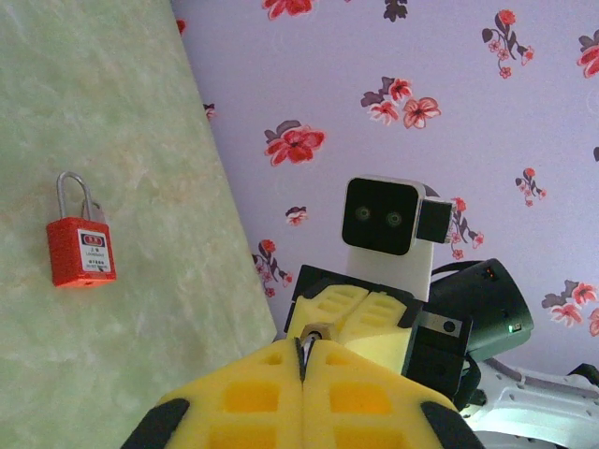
- Using depth, how far is the red padlock at <82, 249> from pixel <218, 274> in centimeters? Just the number.
= 27
- At what distance from the camera does the red padlock at <82, 249> appear in centimeters? Just the number.
= 25
- Calculate the distance from pixel <469, 298> to pixel <399, 240>. Report lengths in centimeters. Just the number.
= 10
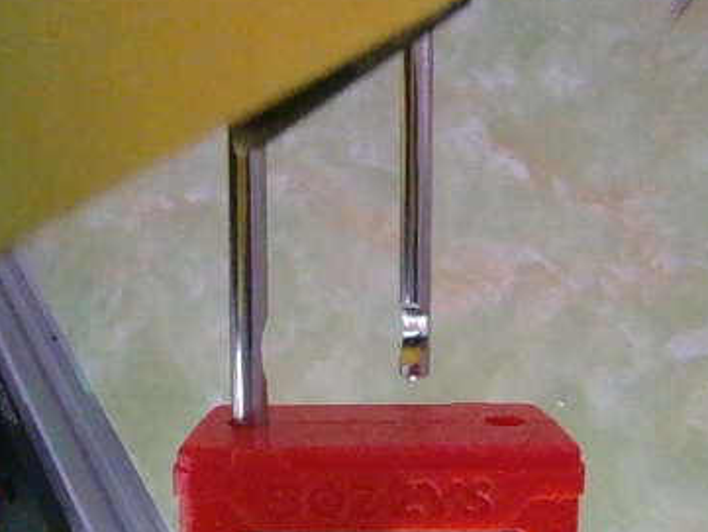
- Using depth, how far is pixel <99, 317> from pixel <585, 214> in centimeters? Just the number.
= 24
- At what distance from the camera does pixel <597, 144> appear in centimeters? Just the number.
= 23
- Calculate the distance from pixel <348, 519> to pixel <597, 144>. Report lengths in centimeters. Just the number.
= 19
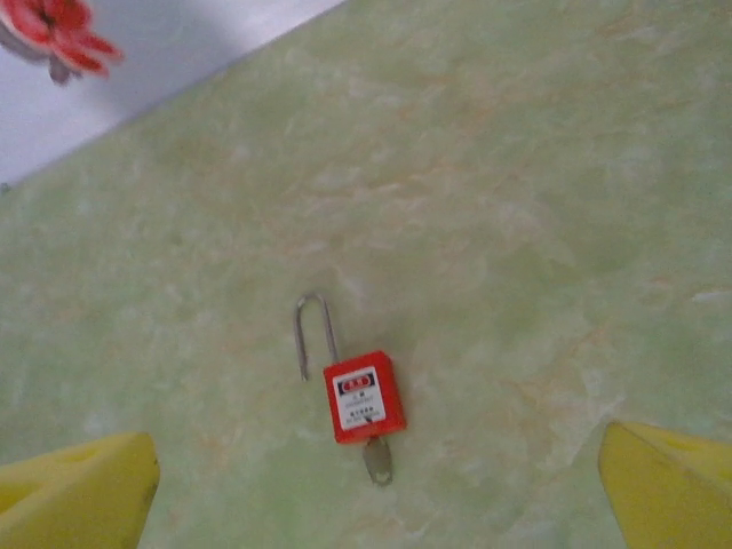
- Using depth, how far is pixel <280, 379> from the red padlock at <364, 396> in centimeters? Just the number.
= 7
- At what distance from the camera does the red padlock at <364, 396> appear in centimeters? Just the number.
= 26
- Calculate the distance from the key at <378, 461> to pixel <13, 199>. Report lengths in centimeters. Just the number.
= 50
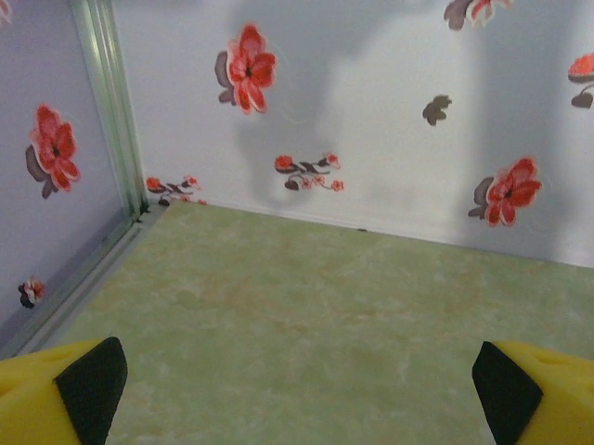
- Using depth, how far is the floral back wall at <371, 102> from the pale green marbled tabletop at <306, 306> in centimeters? Just the number.
= 29
- At what distance from the camera does pixel <293, 73> appear in centimeters? Just the number.
= 50
- Calculate the distance from pixel <484, 114> to pixel <183, 158>. Report lengths in centimeters. Just the number.
= 46
